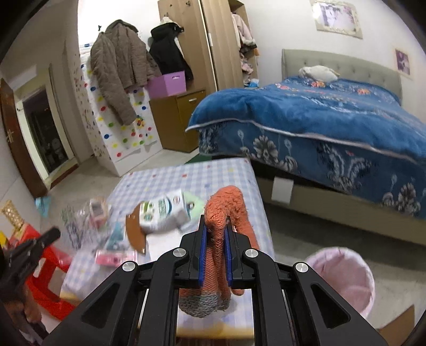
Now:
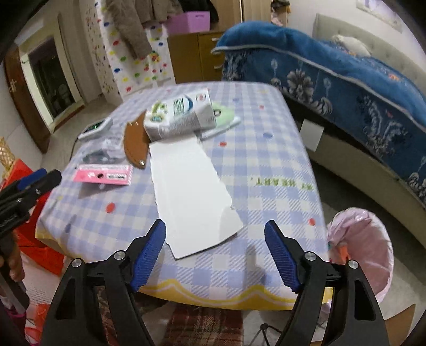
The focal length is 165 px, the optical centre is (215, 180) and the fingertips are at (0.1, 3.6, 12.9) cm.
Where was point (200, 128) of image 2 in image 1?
[179, 224]
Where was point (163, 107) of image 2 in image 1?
[151, 206]
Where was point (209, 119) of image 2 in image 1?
[184, 218]
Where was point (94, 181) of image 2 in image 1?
[112, 265]
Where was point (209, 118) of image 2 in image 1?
[184, 217]
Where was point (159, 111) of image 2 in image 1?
[148, 210]
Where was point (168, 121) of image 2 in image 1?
[156, 219]
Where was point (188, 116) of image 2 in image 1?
[169, 218]
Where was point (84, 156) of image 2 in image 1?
[99, 243]
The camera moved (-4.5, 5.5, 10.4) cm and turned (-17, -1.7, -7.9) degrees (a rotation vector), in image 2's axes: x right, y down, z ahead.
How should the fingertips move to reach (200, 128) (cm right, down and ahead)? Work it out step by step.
In image 1: (179, 224)
Lens distortion: too large to triangulate
Depth by eye ≈ 23.4 cm
Right of the camera ≈ -2.1 cm
Down from the camera ≈ -7.8 cm
Offset = (right, down, depth) - fingertips = (-2.1, -7.8, 23.4) - (0.1, 3.6, 12.9) = (-2.2, -11.4, 10.5) cm
Between the fingers? no
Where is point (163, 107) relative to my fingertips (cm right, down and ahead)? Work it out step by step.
In image 1: (151, 206)
Lens distortion: too large to triangulate
Depth by eye ≈ 23.8 cm
Right of the camera ≈ -8.4 cm
Down from the camera ≈ -12.0 cm
Offset = (right, down, depth) - fingertips = (-8.4, -12.0, 23.8) - (0.1, 3.6, 12.9) = (-8.5, -15.6, 10.9) cm
Between the fingers? no
